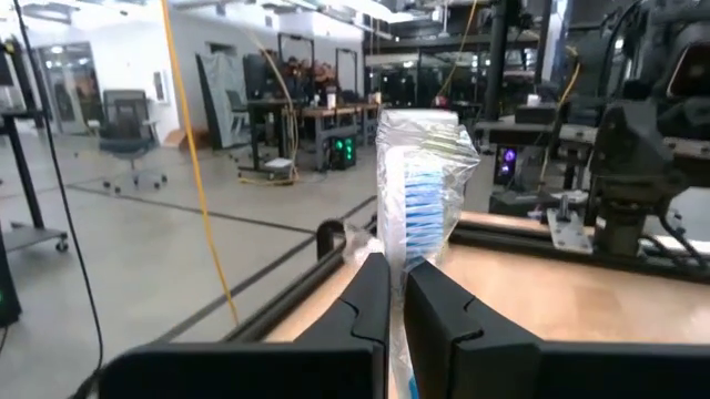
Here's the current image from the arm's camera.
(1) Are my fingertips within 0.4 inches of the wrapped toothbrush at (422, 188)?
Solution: no
